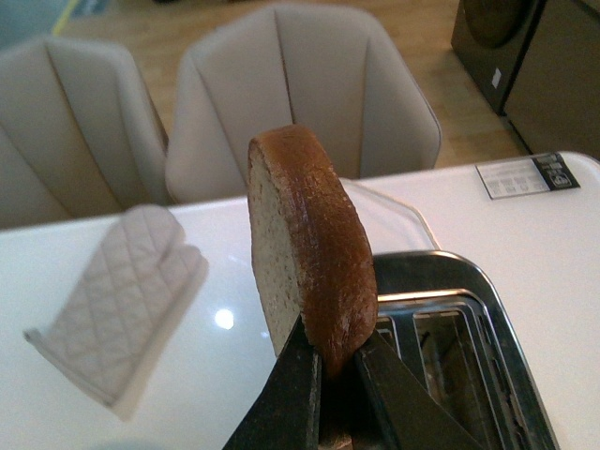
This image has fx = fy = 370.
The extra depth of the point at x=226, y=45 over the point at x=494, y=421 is 395 millimeters.
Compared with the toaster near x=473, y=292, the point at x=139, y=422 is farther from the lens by 158 millimeters.
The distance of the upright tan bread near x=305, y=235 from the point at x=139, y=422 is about 469 millimeters.
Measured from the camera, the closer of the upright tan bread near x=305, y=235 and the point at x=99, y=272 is the upright tan bread near x=305, y=235.
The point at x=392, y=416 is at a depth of 62 millimeters.
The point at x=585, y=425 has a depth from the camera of 389 millimeters.
